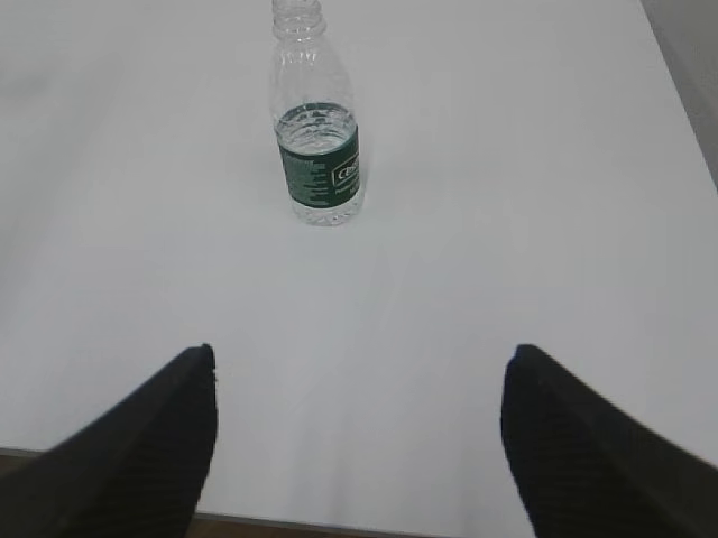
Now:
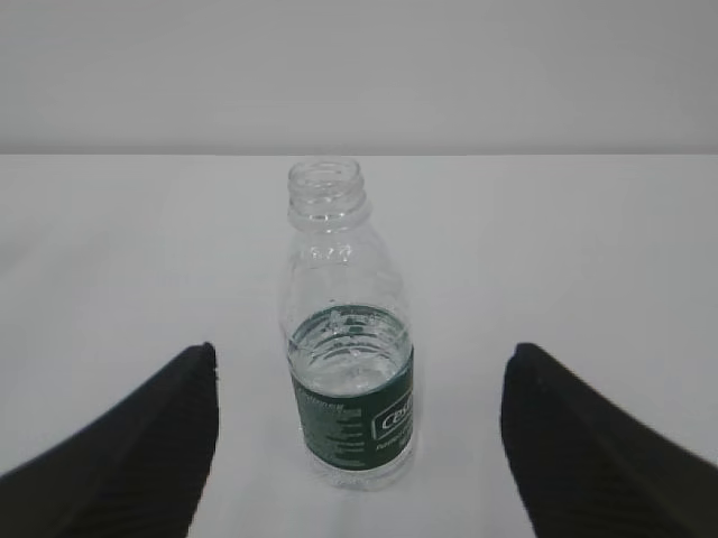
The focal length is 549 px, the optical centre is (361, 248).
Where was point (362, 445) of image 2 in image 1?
[327, 189]
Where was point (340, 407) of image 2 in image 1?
[311, 162]
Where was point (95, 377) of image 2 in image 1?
[130, 167]
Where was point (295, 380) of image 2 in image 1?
[282, 147]
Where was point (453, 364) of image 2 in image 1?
[390, 152]
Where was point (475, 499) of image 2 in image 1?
[399, 227]
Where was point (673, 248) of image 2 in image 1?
[561, 66]
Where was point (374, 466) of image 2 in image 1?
[335, 205]
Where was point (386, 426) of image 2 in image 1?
[341, 177]
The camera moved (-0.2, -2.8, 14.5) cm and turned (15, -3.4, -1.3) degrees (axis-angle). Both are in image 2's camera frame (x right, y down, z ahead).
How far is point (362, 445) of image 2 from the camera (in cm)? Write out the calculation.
Match in image 1: (327, 189)
Lens distortion: small
Without the rotation = (327, 189) rotated by (-15, 3.4, 1.3) degrees = (359, 333)
Parallax in y = 333 − 445 = -112 px
Pixels from centre = 333 − 248 = 85 px
Depth = (focal length × move down − pixels from centre × move ahead) ÷ parallax = (549 × (-2.8) − 85 × 14.5) ÷ (-112) = (-1537.2 − 1232.5) ÷ (-112) = -2769.7 ÷ (-112) = 24.7 cm
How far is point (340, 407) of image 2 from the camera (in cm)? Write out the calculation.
Match in image 1: (311, 162)
Lens distortion: small
Without the rotation = (311, 162) rotated by (-15, 3.4, 1.3) degrees = (344, 306)
Parallax in y = 306 − 407 = -101 px
Pixels from centre = 306 − 248 = 58 px
Depth = (focal length × move down − pixels from centre × move ahead) ÷ parallax = (549 × (-2.8) − 58 × 14.5) ÷ (-101) = (-1537.2 − 841) ÷ (-101) = -2378.2 ÷ (-101) = 23.5 cm
